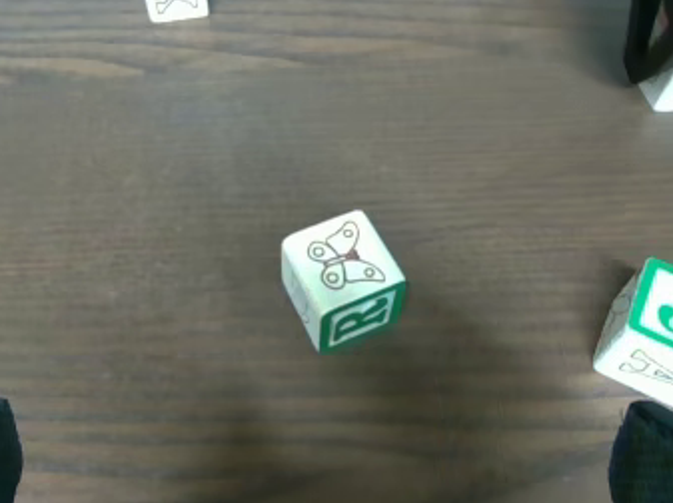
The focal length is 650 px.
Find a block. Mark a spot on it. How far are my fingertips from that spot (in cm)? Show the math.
Where the fingertips would meet: pixel (303, 434), depth ≈ 9.5 cm
Block: pixel (342, 274), depth ≈ 20.0 cm
Forward = object depth - fingertip depth = 20.0 - 9.5 = 10.5 cm
Right of the fingertips ≈ 1.1 cm
Down from the fingertips ≈ -1.2 cm
Total distance = √(forward² + right² + down²) = √(10.5² + 1.1² + (-1.2)²) = 10.6 cm
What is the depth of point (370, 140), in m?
0.274
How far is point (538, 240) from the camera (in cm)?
24.4
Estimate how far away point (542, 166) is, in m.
0.266
